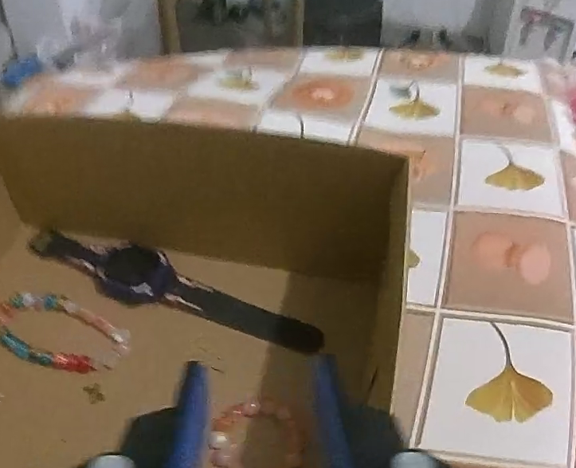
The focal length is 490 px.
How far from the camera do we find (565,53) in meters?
1.40

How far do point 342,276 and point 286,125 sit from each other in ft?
0.62

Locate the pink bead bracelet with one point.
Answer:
(259, 444)

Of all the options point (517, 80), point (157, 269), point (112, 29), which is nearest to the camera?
point (157, 269)

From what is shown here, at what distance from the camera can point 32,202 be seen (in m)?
0.34

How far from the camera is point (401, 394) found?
27.3 centimetres

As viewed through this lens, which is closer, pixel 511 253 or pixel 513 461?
pixel 513 461

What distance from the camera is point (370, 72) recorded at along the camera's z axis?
53.2cm

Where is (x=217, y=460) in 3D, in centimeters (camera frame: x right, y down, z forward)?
(-3.7, 12.2, 24.4)

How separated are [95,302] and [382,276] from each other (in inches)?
7.58

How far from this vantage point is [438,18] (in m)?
1.66

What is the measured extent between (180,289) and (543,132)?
14.21 inches

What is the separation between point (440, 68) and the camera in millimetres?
523

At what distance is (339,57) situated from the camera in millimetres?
561

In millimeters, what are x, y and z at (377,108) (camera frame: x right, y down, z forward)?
(91, -128, 482)

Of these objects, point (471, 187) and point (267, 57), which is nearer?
point (471, 187)

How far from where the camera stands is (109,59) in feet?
4.43

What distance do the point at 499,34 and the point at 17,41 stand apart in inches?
68.00
